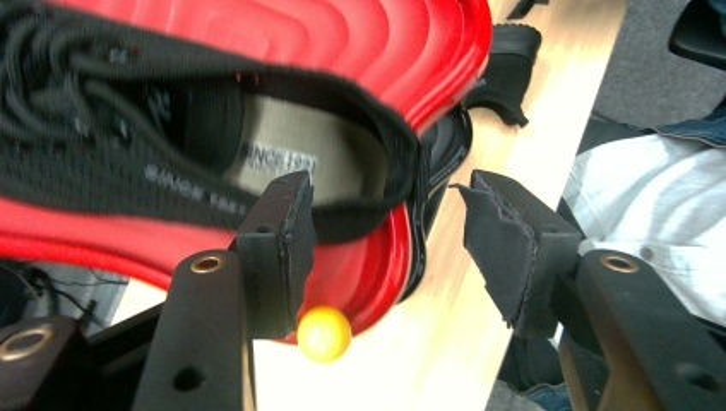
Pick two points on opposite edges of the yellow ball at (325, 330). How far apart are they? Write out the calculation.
Physical size ≈ 3.1 cm
Edge pixels: (303, 353), (343, 313)
Size in the image = √((343 - 303)² + (353 - 313)²) = 57 px
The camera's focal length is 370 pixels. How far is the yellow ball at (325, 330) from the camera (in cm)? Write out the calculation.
Distance = focal length · physical size / size in the image = 370 · 3.1 / 57 = 20.1 cm
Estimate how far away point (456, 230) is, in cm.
53.7
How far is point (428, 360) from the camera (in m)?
0.520
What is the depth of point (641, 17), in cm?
109.7
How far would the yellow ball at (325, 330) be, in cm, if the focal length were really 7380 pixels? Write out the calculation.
Distance = focal length · physical size / size in the image = 7380 · 3.1 / 57 = 401.4 cm
